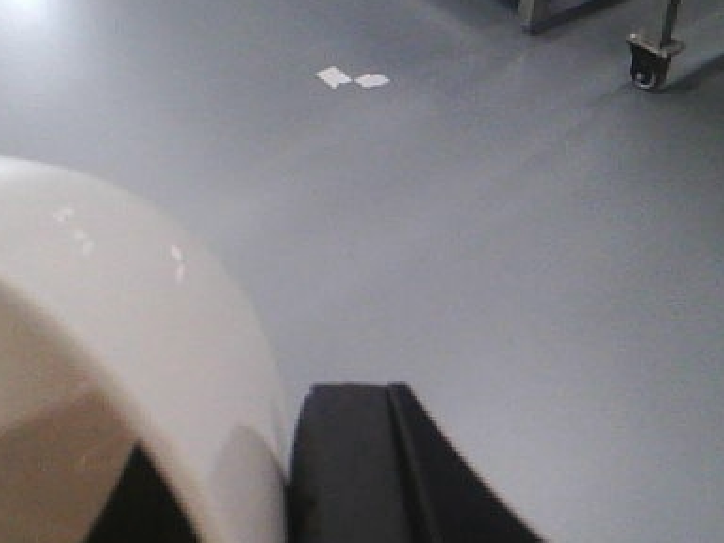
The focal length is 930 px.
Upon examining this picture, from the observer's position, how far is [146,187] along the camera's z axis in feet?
5.29

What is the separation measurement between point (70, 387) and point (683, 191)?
1559mm

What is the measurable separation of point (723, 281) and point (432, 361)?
0.46m

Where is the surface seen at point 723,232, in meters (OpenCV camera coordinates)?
(0.564, -0.064, 1.530)

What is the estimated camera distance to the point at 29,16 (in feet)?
6.60

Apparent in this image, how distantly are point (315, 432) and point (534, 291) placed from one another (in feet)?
4.46

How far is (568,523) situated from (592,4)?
123.5 cm

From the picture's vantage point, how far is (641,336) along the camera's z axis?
138.4 cm

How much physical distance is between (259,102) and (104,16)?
503mm

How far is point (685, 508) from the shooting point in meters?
1.20

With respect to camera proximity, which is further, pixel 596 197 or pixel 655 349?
pixel 596 197

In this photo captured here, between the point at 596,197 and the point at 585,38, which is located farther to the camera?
the point at 585,38

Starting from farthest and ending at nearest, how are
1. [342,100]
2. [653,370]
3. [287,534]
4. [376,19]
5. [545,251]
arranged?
[376,19]
[342,100]
[545,251]
[653,370]
[287,534]

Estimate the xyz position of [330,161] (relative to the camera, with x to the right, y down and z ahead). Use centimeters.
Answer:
(-5.5, -19.7, 165.4)

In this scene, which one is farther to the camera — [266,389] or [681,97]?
[681,97]

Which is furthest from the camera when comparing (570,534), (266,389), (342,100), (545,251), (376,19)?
(376,19)

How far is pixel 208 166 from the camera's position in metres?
1.64

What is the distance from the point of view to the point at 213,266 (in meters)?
0.14

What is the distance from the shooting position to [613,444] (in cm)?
126.0

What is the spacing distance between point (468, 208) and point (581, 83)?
0.43m

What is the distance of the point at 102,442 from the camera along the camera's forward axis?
16.5 centimetres

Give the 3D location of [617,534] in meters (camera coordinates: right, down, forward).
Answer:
(0.299, 0.310, 1.172)

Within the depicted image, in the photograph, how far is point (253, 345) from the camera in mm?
136
